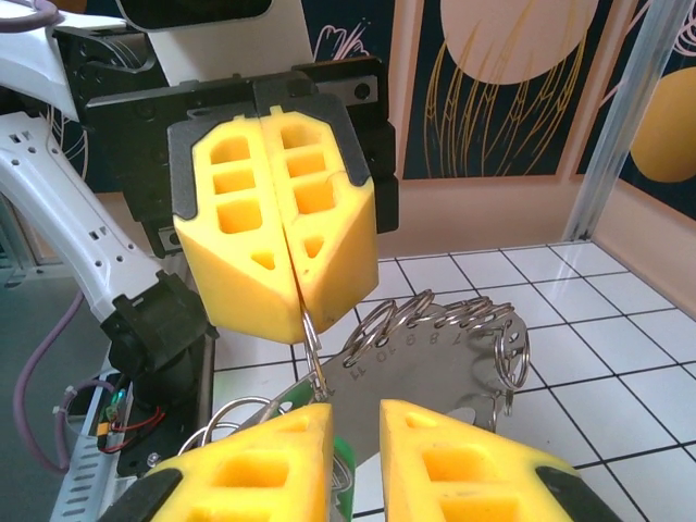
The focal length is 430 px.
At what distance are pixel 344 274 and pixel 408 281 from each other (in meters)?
0.601

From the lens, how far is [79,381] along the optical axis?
1.645 ft

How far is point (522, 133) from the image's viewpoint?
75.6 cm

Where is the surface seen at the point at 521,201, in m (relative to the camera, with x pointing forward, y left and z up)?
(0.832, -0.338, 0.124)

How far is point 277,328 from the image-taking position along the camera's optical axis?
0.325 ft

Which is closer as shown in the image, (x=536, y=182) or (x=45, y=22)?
(x=45, y=22)

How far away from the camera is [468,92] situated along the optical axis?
2.277 feet

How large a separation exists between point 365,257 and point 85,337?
1.887 feet

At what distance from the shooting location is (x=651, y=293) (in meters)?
0.696

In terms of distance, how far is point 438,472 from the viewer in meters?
0.072

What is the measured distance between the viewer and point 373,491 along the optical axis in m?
0.411

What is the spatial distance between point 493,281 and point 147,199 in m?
0.638

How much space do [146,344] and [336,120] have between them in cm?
33.9

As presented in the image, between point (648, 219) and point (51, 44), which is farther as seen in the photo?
point (648, 219)

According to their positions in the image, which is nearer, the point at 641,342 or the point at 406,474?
the point at 406,474

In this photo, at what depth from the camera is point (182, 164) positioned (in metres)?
0.113

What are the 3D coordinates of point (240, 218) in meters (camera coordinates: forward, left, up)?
(0.108, 0.027, 0.012)

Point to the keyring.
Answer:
(511,355)
